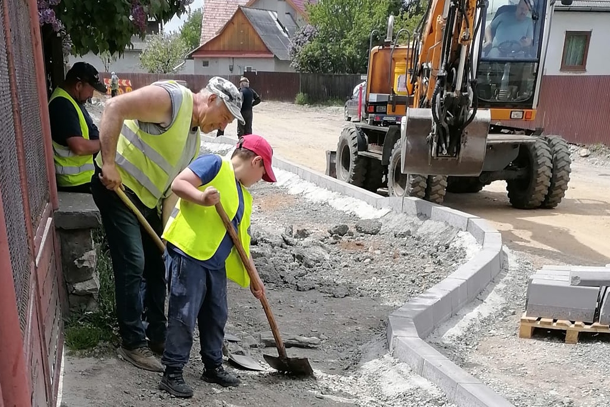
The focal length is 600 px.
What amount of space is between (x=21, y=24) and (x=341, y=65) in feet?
109

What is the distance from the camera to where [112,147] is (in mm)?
3389

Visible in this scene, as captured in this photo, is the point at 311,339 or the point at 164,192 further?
the point at 311,339

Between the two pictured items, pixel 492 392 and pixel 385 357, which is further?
pixel 385 357

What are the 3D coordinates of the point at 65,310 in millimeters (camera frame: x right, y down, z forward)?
(-1618, 720, 4055)

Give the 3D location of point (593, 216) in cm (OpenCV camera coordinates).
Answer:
(439, 20, 916)

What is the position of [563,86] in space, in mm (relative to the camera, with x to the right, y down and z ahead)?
(7385, -3332, 17141)

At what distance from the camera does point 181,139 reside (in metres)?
3.48

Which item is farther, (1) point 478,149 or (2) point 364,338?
(1) point 478,149

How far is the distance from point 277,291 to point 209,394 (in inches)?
98.3

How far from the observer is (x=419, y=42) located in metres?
8.75

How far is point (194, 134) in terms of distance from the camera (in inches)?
143

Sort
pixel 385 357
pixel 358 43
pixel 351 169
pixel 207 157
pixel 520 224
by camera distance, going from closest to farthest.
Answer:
pixel 207 157 → pixel 385 357 → pixel 520 224 → pixel 351 169 → pixel 358 43

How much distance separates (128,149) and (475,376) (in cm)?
273

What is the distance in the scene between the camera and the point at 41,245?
10.4ft

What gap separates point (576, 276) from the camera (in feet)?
15.8

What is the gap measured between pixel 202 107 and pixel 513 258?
4.42m

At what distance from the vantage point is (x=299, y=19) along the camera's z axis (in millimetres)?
48906

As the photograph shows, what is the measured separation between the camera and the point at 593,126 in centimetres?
1623

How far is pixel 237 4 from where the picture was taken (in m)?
52.2

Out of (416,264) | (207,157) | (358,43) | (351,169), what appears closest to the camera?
(207,157)

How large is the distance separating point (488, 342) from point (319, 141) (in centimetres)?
1461

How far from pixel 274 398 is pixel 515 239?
16.5 ft
